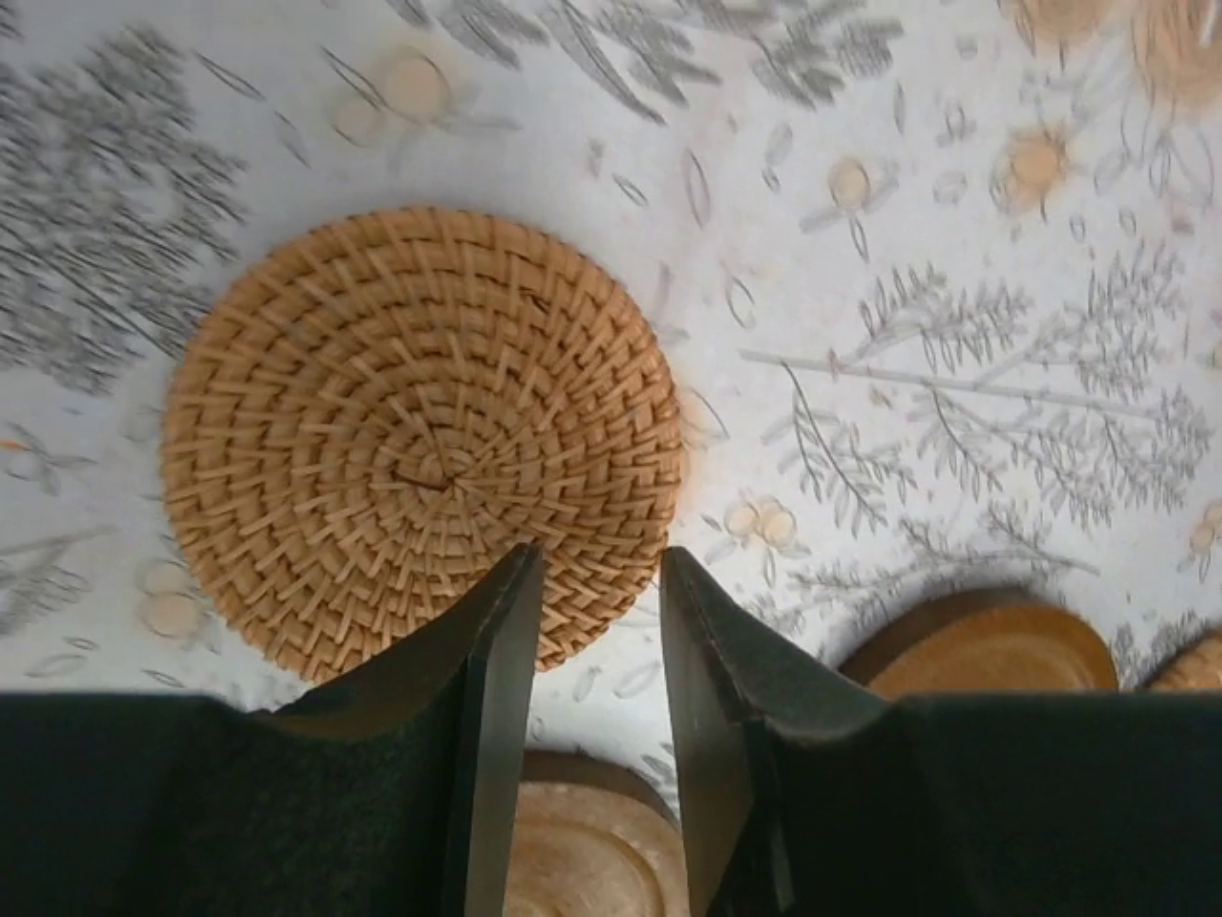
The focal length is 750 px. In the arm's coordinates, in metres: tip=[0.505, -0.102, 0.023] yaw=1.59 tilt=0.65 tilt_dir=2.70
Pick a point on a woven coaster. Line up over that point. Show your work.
Woven coaster: pixel (422, 440)
Spot straight below the gripper: (592, 555)
Gap right in the image ~ -0.032 m
Gap up in the image ~ 0.028 m
Image right, in the arm's axes = (cos(yaw), sin(yaw)) = (cos(1.59), sin(1.59)) = (-0.019, 1.000)
Image up, in the arm's axes = (-sin(yaw), cos(yaw)) = (-1.000, -0.019)
Move = gap right * image right + gap up * image up = -0.032 * (-0.019, 1.000) + 0.028 * (-1.000, -0.019) = (-0.027, -0.033) m
New position = tip + move = (0.505, -0.102) + (-0.027, -0.033) = (0.478, -0.135) m
Length of the move = sqrt((-0.027)**2 + (-0.033)**2) = 0.043 m
Lined up already (within 0.02 m)? 0.043 >= 0.02, so no
